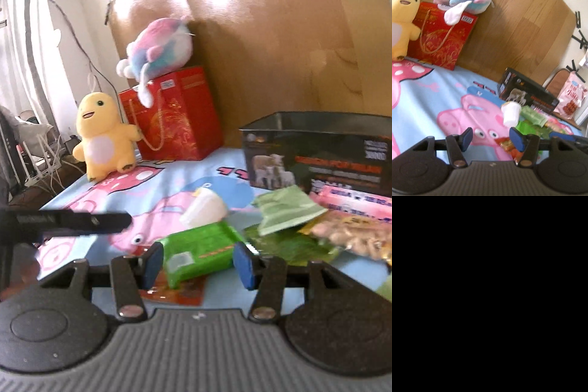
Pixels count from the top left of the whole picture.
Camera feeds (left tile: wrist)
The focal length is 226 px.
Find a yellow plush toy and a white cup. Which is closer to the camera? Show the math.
Yellow plush toy: at (102, 139), depth ≈ 48.6 cm
White cup: at (205, 210), depth ≈ 24.1 cm
Depths: 24.1 < 48.6
Answer: white cup
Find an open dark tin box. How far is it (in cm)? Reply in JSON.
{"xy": [320, 154], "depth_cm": 21.1}
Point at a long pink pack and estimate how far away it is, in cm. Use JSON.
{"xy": [369, 211], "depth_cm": 16.4}
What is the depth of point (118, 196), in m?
0.40
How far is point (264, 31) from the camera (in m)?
0.32
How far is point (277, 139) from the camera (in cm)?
24.5
